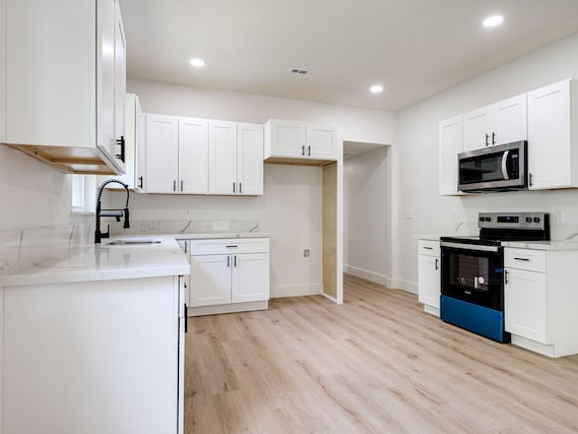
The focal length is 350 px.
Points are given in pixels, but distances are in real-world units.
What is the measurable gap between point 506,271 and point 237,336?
8.07 ft

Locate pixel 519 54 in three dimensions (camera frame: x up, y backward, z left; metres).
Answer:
(1.65, -3.42, -2.34)

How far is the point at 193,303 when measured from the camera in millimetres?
3795

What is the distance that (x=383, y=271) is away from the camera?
554 centimetres

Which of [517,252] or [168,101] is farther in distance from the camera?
[168,101]

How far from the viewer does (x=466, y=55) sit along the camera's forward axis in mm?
3466

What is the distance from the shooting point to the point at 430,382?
7.45 ft

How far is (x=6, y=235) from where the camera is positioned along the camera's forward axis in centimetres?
139

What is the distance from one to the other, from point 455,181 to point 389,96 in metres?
1.59

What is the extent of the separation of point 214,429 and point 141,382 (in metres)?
0.62

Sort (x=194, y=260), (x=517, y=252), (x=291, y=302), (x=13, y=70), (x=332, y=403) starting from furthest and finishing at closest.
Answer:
(x=291, y=302)
(x=194, y=260)
(x=517, y=252)
(x=332, y=403)
(x=13, y=70)

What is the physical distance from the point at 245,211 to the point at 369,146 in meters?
2.33

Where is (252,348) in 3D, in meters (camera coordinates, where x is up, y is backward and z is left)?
(-1.11, -2.94, 0.31)

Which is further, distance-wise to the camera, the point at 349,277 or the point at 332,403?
the point at 349,277

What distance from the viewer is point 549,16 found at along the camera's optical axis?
275 cm

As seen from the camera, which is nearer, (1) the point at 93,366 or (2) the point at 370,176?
(1) the point at 93,366

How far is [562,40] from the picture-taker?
3.11 metres

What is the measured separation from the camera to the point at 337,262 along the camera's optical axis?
4.46 metres

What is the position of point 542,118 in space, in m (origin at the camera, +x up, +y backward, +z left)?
(0.85, -2.89, -2.19)

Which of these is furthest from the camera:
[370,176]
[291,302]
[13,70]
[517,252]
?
[370,176]

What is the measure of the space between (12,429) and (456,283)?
134 inches

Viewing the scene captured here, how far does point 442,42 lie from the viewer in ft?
10.5

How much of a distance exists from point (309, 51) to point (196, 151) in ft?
5.52
